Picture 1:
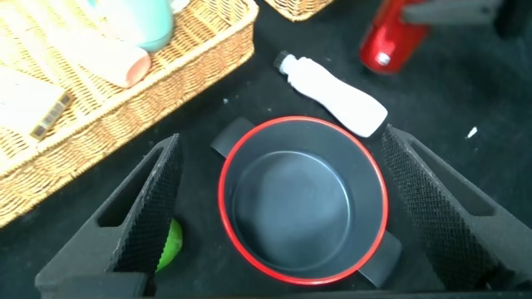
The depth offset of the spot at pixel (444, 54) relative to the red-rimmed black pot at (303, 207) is 0.106m.
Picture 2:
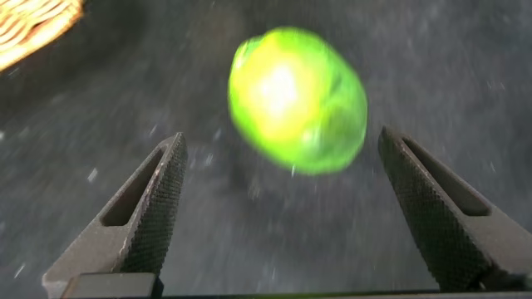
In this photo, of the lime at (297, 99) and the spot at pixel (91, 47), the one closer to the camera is the lime at (297, 99).
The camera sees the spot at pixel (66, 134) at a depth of 0.159m.
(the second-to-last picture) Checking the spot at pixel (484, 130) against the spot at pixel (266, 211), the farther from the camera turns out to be the spot at pixel (484, 130).
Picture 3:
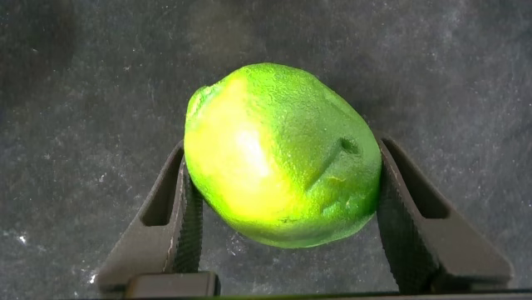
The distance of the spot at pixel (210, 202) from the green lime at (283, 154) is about 0.034m.
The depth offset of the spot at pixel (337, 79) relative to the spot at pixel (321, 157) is 0.054m.
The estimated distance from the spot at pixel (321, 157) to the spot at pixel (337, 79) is 0.068m.
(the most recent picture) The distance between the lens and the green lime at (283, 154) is 0.075m.
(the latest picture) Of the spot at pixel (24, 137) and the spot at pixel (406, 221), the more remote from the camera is the spot at pixel (24, 137).
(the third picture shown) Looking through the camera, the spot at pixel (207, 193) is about 0.088m away.
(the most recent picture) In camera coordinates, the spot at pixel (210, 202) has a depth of 0.092m.
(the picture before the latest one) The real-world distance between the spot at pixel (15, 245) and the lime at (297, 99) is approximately 0.187m.
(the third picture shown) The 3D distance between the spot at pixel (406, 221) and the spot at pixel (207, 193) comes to 0.062m.
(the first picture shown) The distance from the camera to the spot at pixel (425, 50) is 0.398m.
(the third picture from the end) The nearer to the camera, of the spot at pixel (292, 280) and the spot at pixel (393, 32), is the spot at pixel (292, 280).
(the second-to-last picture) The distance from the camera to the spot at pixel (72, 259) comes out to 0.067m.
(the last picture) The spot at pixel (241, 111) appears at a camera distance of 0.077m.
